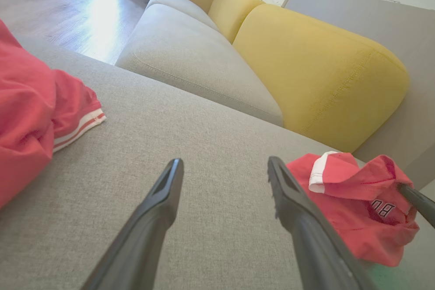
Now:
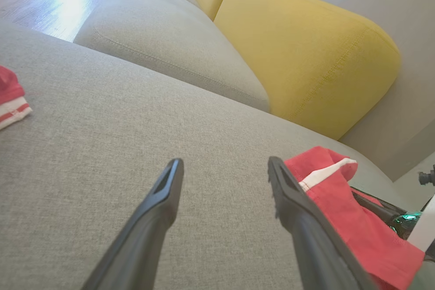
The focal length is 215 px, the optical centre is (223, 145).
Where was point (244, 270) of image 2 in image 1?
[254, 238]
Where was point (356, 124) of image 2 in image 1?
[368, 139]
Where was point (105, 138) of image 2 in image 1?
[154, 139]
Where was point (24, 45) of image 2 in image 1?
[91, 71]
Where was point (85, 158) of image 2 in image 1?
[142, 152]
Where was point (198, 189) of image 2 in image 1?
[220, 179]
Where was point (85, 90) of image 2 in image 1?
[137, 105]
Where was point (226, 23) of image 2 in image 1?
[244, 46]
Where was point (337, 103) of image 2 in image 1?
[347, 119]
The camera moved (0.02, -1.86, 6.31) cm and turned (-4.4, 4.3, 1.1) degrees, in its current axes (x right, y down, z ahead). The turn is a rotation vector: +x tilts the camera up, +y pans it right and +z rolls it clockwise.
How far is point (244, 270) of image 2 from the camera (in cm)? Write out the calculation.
In image 1: (254, 238)
Lens distortion: small
With the camera's turn undone = (254, 238) rotated by (4.4, -4.3, -1.1) degrees = (239, 218)
Shift in y = 218 − 270 = -52 px
Pixels from centre = 218 − 145 = 73 px
Depth = (focal length × move down − pixels from centre × move ahead) ÷ shift = (215 × (-1.86) − 73 × 6.31) ÷ (-52) = (-399.9 − 460.63) ÷ (-52) = -860.53 ÷ (-52) = 16.5 cm
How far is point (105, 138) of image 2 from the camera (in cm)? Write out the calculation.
In image 1: (154, 139)
Lens distortion: small
With the camera's turn undone = (154, 139) rotated by (4.4, -4.3, -1.1) degrees = (135, 124)
Shift in x = 135 − 105 = 30 px
Pixels from centre = 135 − 223 = -88 px
Depth = (focal length × move right − pixels from centre × move ahead) ÷ shift = (215 × 0.02 − (-88) × 6.31) ÷ 30 = (4.3 − (-555.28)) ÷ 30 = 559.58 ÷ 30 = 18.7 cm
